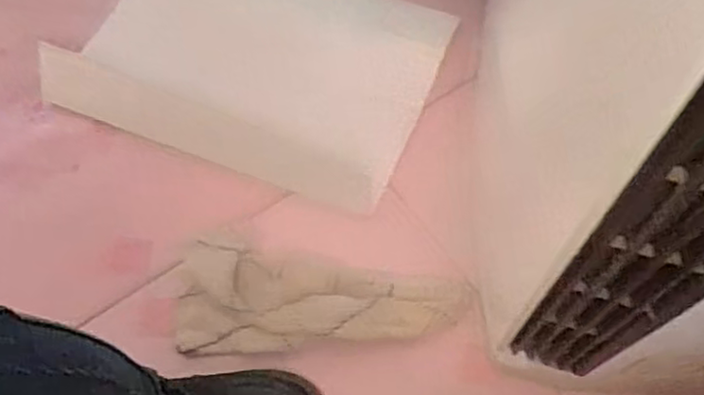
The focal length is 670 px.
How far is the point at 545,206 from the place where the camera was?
945mm

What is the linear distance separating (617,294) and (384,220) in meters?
0.388

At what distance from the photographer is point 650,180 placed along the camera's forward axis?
1.004 feet

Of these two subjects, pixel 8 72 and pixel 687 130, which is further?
pixel 8 72

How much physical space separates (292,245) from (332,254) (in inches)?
1.86

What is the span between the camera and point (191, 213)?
903 mm

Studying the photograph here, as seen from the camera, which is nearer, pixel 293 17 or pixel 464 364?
pixel 464 364

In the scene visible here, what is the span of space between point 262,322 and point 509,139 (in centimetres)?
43.5

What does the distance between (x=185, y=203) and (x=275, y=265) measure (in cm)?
20.3

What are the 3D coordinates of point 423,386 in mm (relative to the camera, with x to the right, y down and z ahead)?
(78, 205, 722)

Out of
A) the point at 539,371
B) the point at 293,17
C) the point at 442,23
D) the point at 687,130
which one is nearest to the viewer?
the point at 687,130

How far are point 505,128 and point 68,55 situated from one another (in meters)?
0.553

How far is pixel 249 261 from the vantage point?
2.461 ft

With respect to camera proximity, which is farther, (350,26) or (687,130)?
(350,26)

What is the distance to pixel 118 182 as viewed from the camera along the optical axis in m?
0.913

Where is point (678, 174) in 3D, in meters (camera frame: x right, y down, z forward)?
(0.152, -0.011, 0.302)

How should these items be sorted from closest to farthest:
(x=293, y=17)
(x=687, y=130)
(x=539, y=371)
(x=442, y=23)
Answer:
(x=687, y=130), (x=539, y=371), (x=442, y=23), (x=293, y=17)

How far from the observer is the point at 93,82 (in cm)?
81.4

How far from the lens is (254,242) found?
779mm

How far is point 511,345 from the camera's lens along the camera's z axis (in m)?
0.652

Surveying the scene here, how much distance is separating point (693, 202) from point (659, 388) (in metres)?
0.448

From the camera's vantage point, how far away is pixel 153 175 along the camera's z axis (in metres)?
0.886

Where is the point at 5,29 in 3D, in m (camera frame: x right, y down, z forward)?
(-0.448, -0.217, 0.912)
